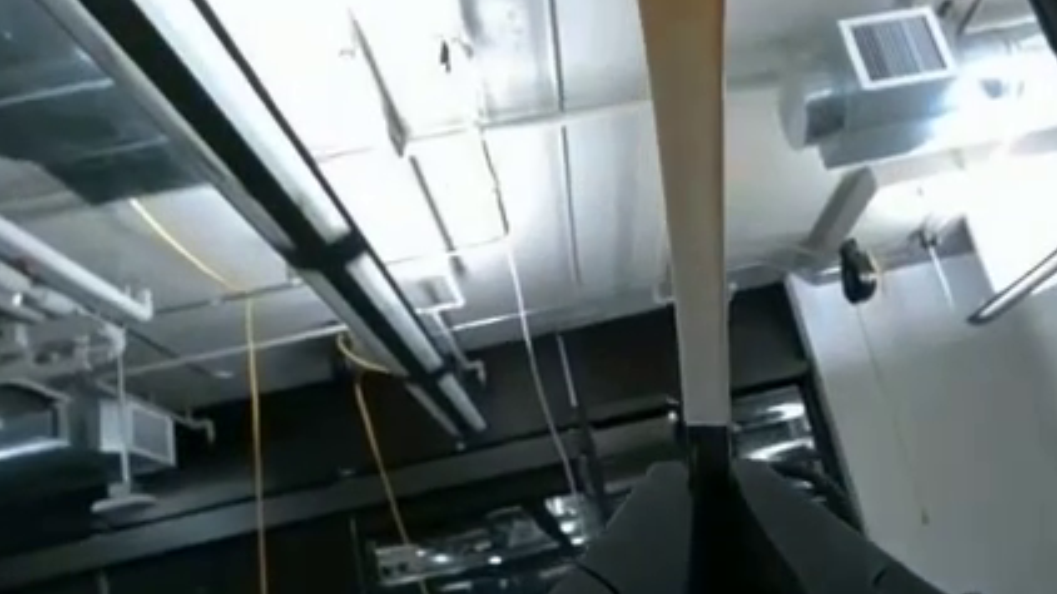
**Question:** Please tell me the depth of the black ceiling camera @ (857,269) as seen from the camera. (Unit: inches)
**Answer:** 181.2 in.

